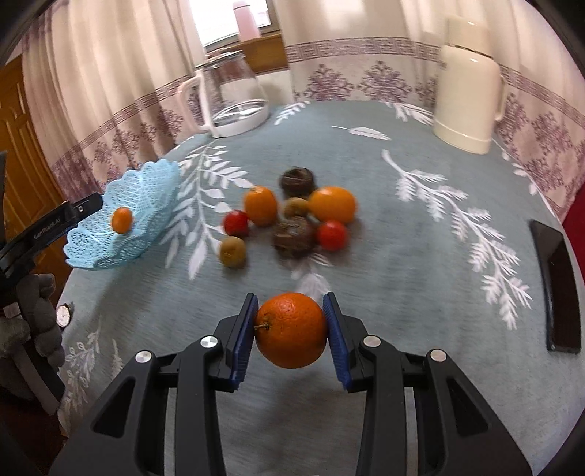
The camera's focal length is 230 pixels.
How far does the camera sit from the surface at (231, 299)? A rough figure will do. 18 centimeters
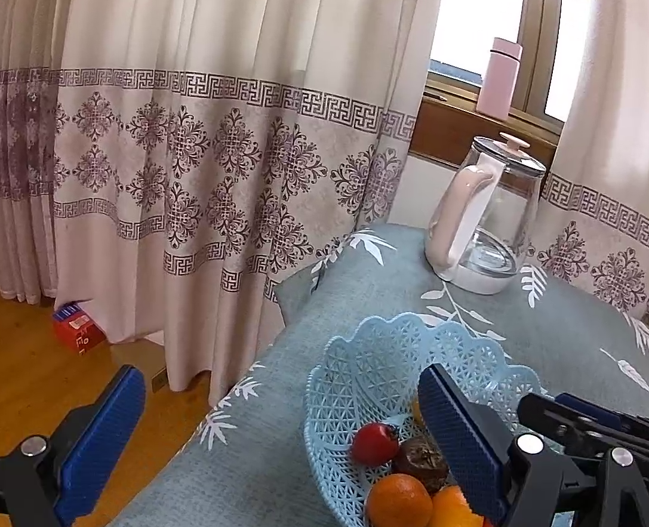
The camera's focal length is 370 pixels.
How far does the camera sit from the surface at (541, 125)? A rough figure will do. 63 centimeters
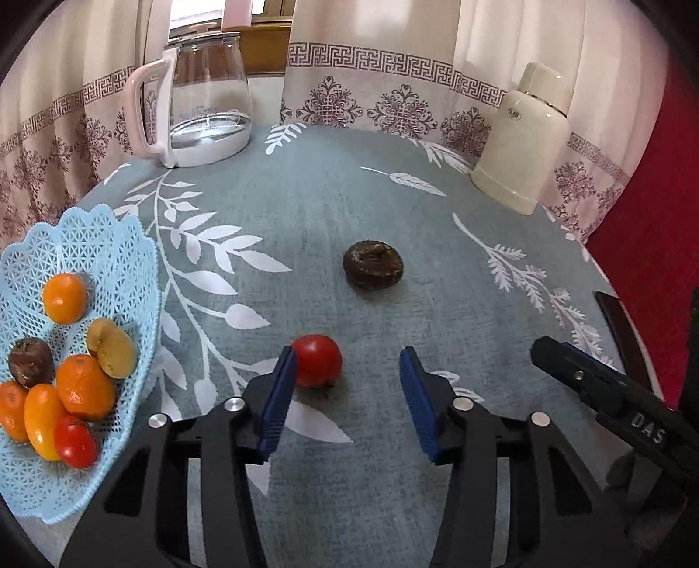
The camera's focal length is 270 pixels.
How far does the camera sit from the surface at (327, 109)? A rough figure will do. 45 centimeters
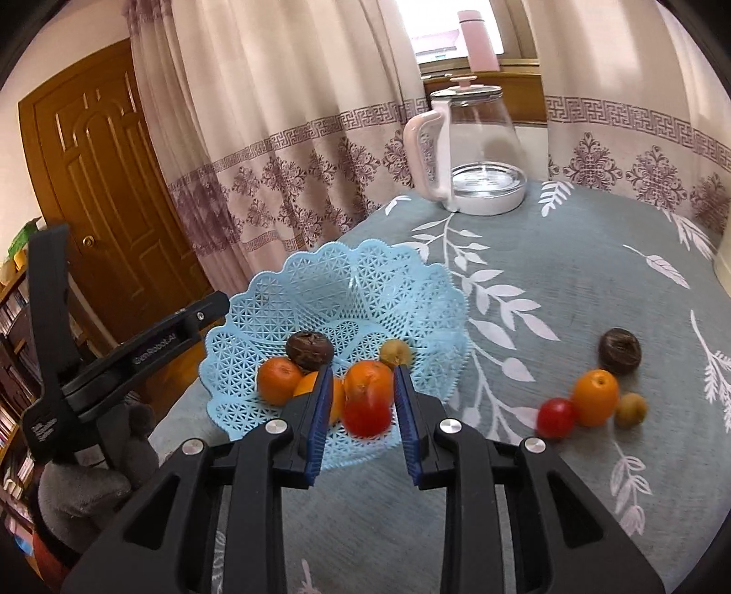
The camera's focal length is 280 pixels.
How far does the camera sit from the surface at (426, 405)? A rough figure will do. 9 centimeters
